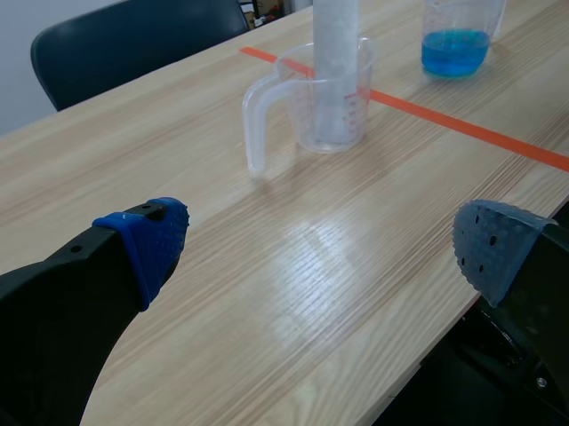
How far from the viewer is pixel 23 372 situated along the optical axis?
0.06 m

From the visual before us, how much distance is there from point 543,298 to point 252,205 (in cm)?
26.2

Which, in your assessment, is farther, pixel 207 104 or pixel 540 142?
pixel 207 104

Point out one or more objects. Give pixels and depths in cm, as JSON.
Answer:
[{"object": "table", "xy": [268, 294], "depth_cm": 25.4}]

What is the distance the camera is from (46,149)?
17.90 inches

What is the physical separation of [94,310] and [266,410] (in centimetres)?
15.2

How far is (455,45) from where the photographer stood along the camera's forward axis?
1.347 ft

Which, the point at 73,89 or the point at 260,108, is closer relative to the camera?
the point at 260,108

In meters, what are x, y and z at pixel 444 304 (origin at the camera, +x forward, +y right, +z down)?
(0.229, 0.103, 0.057)

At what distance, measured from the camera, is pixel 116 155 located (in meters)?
0.42

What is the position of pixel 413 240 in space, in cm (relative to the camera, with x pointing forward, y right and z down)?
(27.0, 9.8, 1.6)

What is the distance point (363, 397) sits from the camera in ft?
0.65

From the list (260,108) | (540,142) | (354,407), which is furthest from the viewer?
(540,142)

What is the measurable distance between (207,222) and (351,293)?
14.5cm

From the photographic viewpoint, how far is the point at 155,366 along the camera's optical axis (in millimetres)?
227

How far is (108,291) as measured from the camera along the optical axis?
8.4 cm

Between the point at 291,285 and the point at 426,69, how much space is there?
0.37 m

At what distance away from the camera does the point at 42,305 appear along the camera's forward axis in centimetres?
6.5
